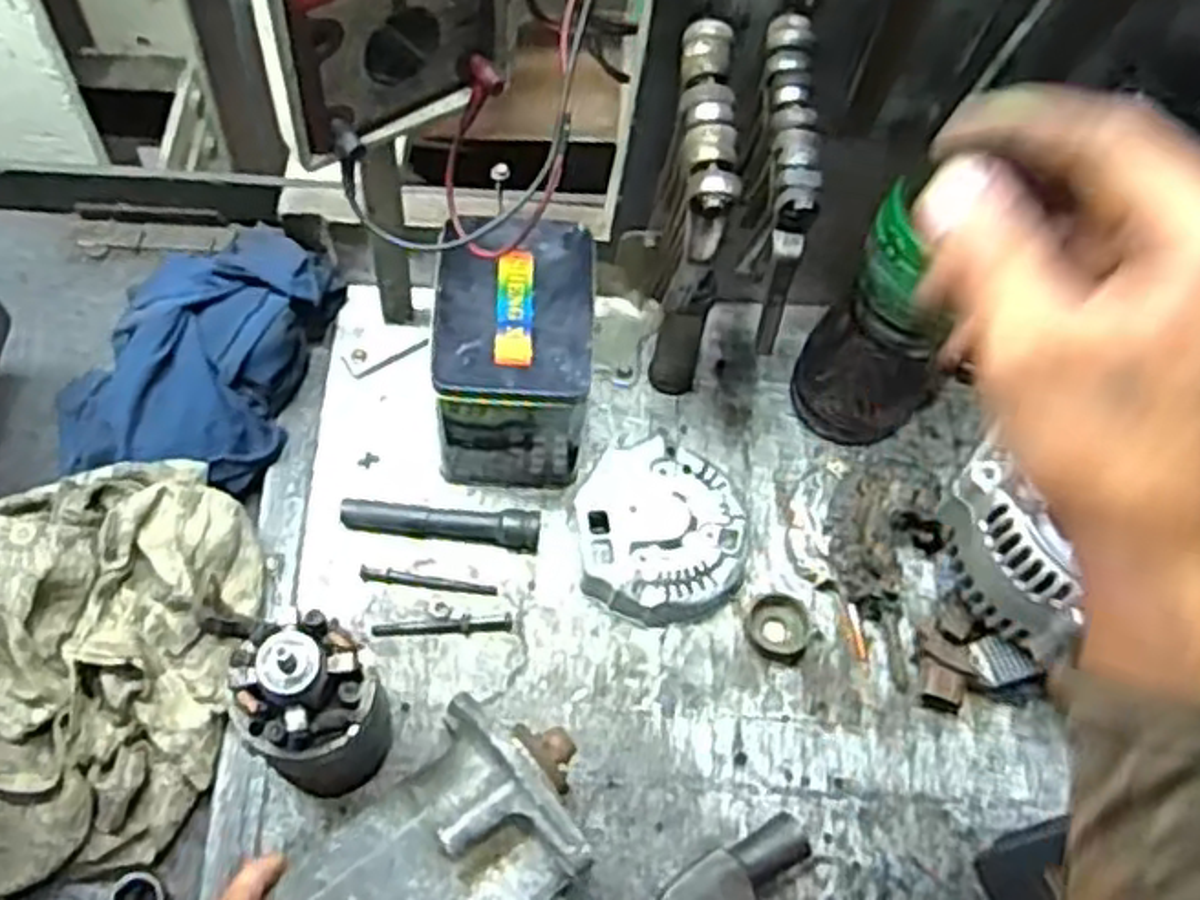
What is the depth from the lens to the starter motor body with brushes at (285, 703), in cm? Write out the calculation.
Opposite edges: (204, 617), (378, 771)
Real size across the view ≈ 12.2 cm
Size in pixels = √((378 - 204)² + (771 - 617)²) = 232 px
Focal length ≈ 1070 px
Distance from the camera = focal length × real size / size in pixels = 1070 × 12.2 / 232 = 56.3 cm
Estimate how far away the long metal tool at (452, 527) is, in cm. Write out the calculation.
Opposite edges: (339, 508), (539, 533)
Real size across the view ≈ 12.9 cm
Size in pixels = √((539 - 339)² + (533 - 508)²) = 202 px
Distance from the camera = focal length × real size / size in pixels = 1070 × 12.9 / 202 = 68.3 cm
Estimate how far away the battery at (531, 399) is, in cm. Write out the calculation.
Opposite edges: (543, 219), (529, 488)
Real size across the view ≈ 17.2 cm
Size in pixels = √((543 - 529)² + (488 - 219)²) = 269 px
Distance from the camera = focal length × real size / size in pixels = 1070 × 17.2 / 269 = 68.4 cm
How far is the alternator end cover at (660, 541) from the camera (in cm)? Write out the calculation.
Opposite edges: (660, 434), (660, 625)
Real size across the view ≈ 12.1 cm
Size in pixels = 625 - 434 = 191 px
Distance from the camera = focal length × real size / size in pixels = 1070 × 12.1 / 191 = 67.8 cm
